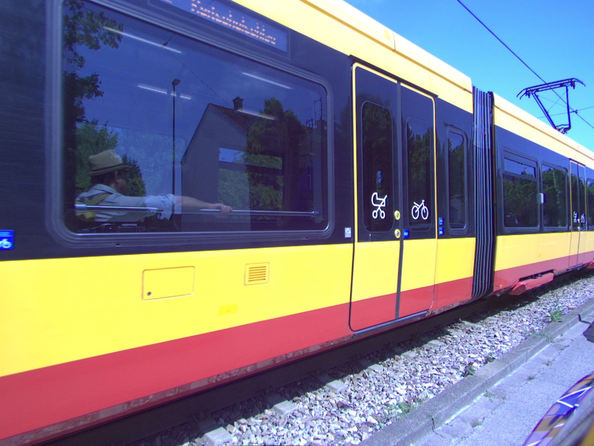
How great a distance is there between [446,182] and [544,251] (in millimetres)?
3594

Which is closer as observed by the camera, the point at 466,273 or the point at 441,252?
the point at 441,252

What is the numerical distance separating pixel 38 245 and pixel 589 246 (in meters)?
11.7

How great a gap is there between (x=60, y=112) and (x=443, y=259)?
4.55 m

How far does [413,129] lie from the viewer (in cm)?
427

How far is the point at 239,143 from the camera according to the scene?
4.43m

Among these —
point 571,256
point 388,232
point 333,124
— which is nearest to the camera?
point 333,124

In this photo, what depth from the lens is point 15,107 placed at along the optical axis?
3.56m

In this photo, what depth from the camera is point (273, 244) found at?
2.63m

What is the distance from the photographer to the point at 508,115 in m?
6.01

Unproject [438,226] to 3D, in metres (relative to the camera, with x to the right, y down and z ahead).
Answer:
(1.61, 0.04, 4.33)

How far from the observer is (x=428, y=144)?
13.7 feet

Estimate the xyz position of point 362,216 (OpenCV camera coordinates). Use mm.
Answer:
(566, -54, 3251)

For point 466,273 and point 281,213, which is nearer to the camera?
point 281,213

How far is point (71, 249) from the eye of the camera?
5.68ft

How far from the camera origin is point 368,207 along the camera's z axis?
134 inches

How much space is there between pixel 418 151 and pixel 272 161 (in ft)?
5.57

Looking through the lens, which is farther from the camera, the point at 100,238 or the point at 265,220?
the point at 265,220

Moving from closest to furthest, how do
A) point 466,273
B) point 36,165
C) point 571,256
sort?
point 36,165 < point 466,273 < point 571,256

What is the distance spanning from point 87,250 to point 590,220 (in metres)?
11.5

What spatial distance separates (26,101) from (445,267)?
4.86 m

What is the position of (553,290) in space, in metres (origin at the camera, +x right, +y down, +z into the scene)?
(5.73, 1.44, 8.68)

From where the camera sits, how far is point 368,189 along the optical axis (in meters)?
3.36
